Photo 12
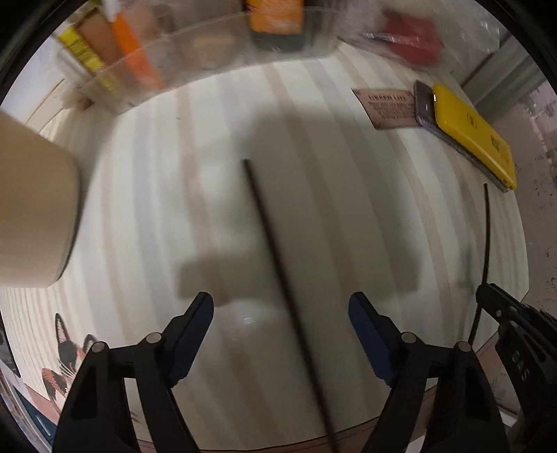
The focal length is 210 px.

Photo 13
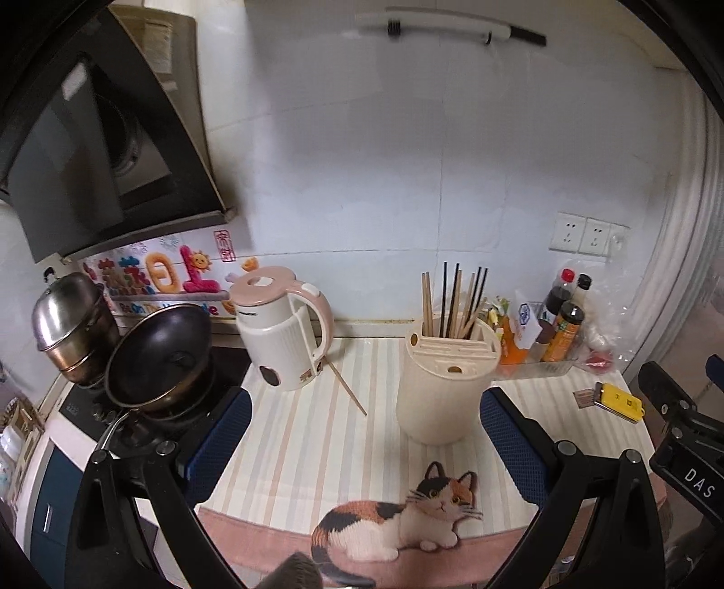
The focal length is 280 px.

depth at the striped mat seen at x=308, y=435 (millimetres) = 491
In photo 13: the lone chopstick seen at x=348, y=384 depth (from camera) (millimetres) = 588
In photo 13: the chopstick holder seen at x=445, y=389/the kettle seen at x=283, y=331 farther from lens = kettle
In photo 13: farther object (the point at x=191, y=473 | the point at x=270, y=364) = point at x=270, y=364
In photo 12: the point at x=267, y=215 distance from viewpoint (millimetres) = 136
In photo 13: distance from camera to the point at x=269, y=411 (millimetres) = 534
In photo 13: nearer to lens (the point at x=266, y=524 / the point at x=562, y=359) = point at x=266, y=524
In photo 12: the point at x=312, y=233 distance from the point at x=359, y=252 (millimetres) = 34
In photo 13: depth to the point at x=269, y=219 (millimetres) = 526
